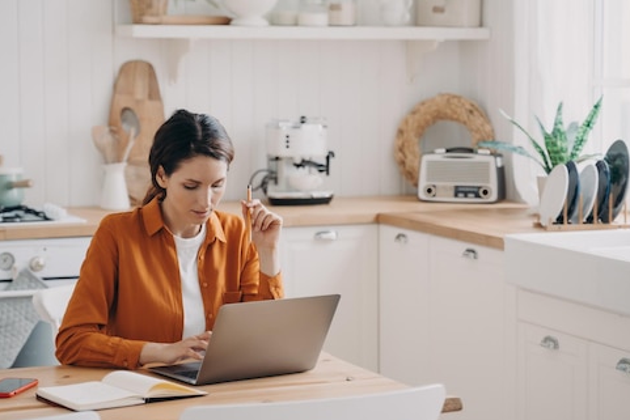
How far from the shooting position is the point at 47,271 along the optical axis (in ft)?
13.2

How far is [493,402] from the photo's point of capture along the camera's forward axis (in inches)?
152

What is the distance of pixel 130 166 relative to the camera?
4600 mm

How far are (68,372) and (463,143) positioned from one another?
2774 millimetres

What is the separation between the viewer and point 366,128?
501 centimetres

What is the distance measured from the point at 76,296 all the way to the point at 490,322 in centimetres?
153

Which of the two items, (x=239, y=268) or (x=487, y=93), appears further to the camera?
(x=487, y=93)

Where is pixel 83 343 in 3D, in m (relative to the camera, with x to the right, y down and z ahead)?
(-0.49, 0.28, 2.64)

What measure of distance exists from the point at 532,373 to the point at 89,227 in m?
1.49

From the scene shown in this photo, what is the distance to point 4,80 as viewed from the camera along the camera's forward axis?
14.7ft

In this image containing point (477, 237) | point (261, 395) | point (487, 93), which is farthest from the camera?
point (487, 93)

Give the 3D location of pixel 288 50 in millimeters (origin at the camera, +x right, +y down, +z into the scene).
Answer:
(-102, -620, 4862)

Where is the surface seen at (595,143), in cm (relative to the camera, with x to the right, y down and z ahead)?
(100, -24, 445)

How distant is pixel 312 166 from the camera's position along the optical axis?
4670 millimetres

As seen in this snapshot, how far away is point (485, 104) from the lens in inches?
195

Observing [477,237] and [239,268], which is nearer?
[239,268]

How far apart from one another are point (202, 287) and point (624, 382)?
3.64 feet

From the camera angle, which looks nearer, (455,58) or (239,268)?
(239,268)

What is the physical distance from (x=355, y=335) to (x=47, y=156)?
129 centimetres

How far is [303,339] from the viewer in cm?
252

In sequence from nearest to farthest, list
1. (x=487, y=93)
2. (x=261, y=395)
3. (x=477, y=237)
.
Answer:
(x=261, y=395)
(x=477, y=237)
(x=487, y=93)

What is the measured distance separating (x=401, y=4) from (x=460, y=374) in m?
1.52

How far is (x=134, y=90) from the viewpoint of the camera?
4.61m
